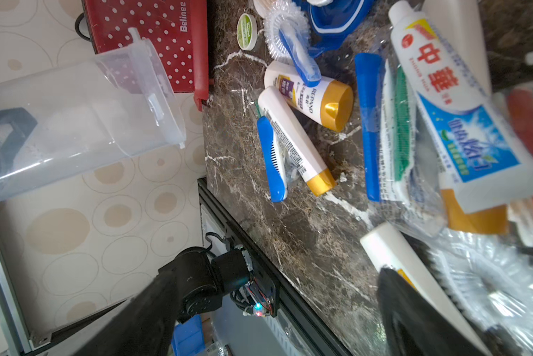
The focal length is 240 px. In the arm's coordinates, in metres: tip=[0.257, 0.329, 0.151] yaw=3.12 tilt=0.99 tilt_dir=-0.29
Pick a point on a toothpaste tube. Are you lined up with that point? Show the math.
Toothpaste tube: pixel (453, 102)
Where the gripper would land if lowered straight down: (397, 219)
Error right in the image ≈ 0.023 m
Error up in the image ≈ 0.067 m
Image right, in the arm's axes = (cos(yaw), sin(yaw)) = (cos(3.12), sin(3.12)) = (-1.000, 0.022)
Image up, in the arm's axes = (-sin(yaw), cos(yaw)) = (-0.022, -1.000)
Move = error right · image right + error up · image up = 0.023 · (-1.000, 0.022) + 0.067 · (-0.022, -1.000) = (-0.024, -0.066) m
Target = tip + move = (0.257, 0.329) + (-0.024, -0.066) = (0.233, 0.263) m
Length of the move = √((-0.024)² + (-0.066)²) = 0.070 m
Lined up (within 0.02 m)? 0.070 ≥ 0.02, so no
